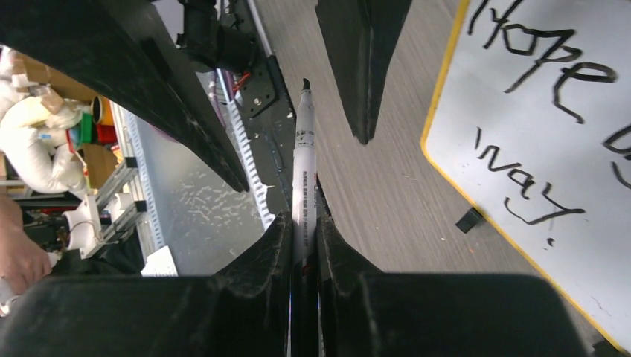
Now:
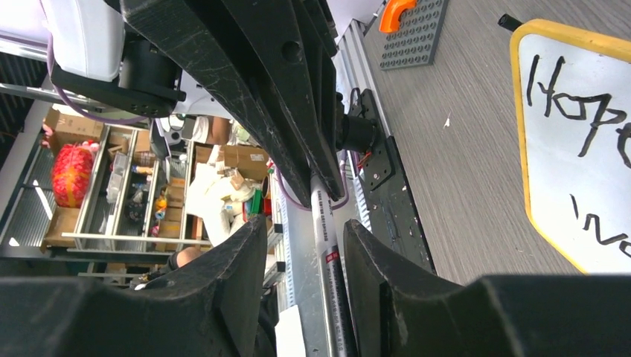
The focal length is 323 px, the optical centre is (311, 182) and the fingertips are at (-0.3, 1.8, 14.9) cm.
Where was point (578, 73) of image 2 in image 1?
[547, 3]
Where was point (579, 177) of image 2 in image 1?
[494, 111]
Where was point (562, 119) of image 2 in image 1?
[502, 52]
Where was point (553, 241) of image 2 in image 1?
[440, 167]
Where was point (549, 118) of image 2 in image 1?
[487, 50]
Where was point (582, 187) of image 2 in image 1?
[494, 121]
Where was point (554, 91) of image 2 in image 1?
[508, 21]
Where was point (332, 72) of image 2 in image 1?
out of view
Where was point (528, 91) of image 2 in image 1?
[473, 18]
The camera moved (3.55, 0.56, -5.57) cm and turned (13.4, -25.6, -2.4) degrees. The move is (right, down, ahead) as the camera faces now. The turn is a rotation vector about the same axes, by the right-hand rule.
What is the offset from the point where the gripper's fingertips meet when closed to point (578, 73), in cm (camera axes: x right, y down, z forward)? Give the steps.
Same point in image 1: (547, 3)
Lens distortion: small
With the camera's turn undone = (547, 3) rotated by (-13.4, 25.6, 2.4) degrees = (850, 33)
Parallax in x = 850 - 578 = 272 px
Pixels from centre = 850 - 311 = 539 px
Depth = (focal length * move right - pixels from centre * move ahead) / parallax = (323 * 3.55 - 539 * (-5.57)) / 272 = (1146.65 - (-3002.23)) / 272 = 4148.88 / 272 = 15.3 cm
Right of the camera: about 12.8 cm
Down from the camera: about -5.3 cm
From the fingertips = (right, down, depth) - fingertips = (12.8, -5.3, 15.3) - (-0.3, 1.8, 14.9) = (13.1, -7.1, 0.4) cm
If I closed now, would that point be between the fingertips? no
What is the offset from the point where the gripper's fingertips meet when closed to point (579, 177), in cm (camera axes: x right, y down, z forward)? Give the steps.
Same point in image 1: (494, 111)
Lens distortion: small
With the camera's turn undone = (494, 111) rotated by (-13.4, 25.6, 2.4) degrees = (766, 188)
Parallax in x = 766 - 579 = 187 px
Pixels from centre = 766 - 311 = 455 px
Depth = (focal length * move right - pixels from centre * move ahead) / parallax = (323 * 3.55 - 455 * (-5.57)) / 187 = (1146.65 - (-2534.35)) / 187 = 3681 / 187 = 19.7 cm
Right of the camera: about 16.6 cm
Down from the camera: about -0.3 cm
From the fingertips = (right, down, depth) - fingertips = (16.6, -0.3, 19.7) - (-0.3, 1.8, 14.9) = (16.9, -2.1, 4.8) cm
If I closed now, would that point be between the fingertips? no
